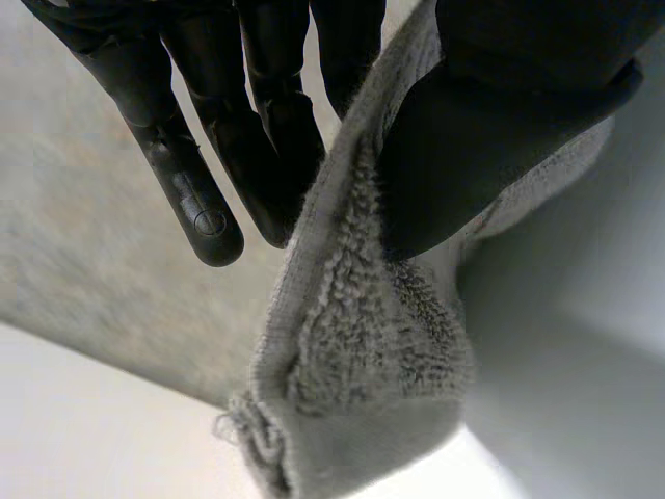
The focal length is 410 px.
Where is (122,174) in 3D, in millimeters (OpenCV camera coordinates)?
(-307, -115, 590)

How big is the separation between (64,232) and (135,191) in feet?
0.37

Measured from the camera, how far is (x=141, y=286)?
0.61 meters

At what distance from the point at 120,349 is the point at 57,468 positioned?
197 millimetres

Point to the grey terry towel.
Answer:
(353, 364)

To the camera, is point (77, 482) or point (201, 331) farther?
point (201, 331)

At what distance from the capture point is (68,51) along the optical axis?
1.830 ft

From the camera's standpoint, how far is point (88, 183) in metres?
0.58

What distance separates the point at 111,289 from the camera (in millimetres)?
605

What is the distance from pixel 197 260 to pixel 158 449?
0.27m

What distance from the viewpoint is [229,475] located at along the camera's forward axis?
0.52 m

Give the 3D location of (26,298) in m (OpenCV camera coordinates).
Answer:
(-0.440, 0.066, 0.579)

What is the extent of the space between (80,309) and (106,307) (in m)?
0.04

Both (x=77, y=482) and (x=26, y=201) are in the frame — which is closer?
(x=77, y=482)

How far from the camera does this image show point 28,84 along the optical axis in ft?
1.80

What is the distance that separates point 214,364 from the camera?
0.65 m

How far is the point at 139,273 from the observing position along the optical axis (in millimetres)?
611

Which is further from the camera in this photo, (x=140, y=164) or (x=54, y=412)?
(x=140, y=164)
